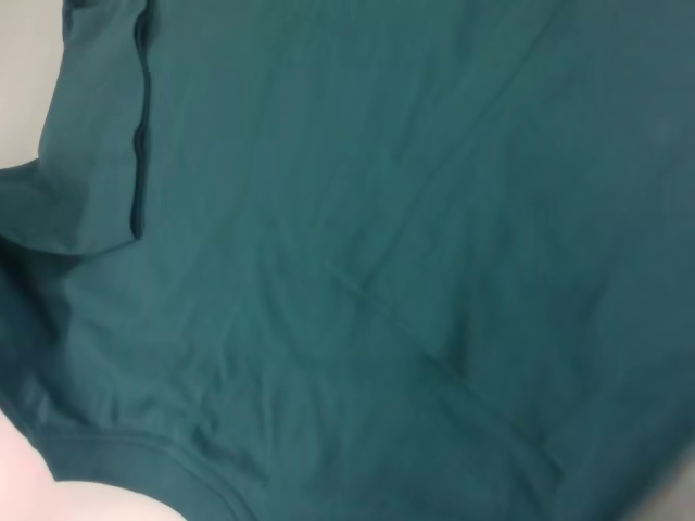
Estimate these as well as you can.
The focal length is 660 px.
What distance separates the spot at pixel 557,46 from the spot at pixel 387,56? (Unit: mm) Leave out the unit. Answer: 83
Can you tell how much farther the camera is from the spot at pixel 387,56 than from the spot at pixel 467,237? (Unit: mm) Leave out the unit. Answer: 50
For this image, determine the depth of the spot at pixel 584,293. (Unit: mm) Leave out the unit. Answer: 220
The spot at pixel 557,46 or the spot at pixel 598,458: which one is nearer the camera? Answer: spot at pixel 598,458
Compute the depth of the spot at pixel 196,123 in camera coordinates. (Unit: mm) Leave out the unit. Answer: 384
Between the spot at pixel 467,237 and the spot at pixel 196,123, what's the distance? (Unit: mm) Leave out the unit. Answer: 202
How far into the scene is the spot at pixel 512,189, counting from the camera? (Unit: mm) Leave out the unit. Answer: 246
